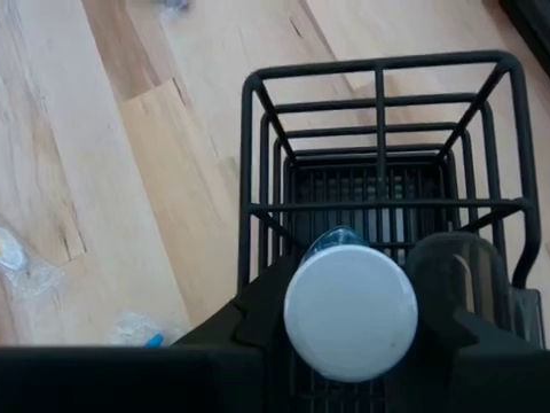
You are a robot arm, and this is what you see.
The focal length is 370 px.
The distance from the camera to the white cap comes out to 6.3 cm.
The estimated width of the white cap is 2.3 cm.
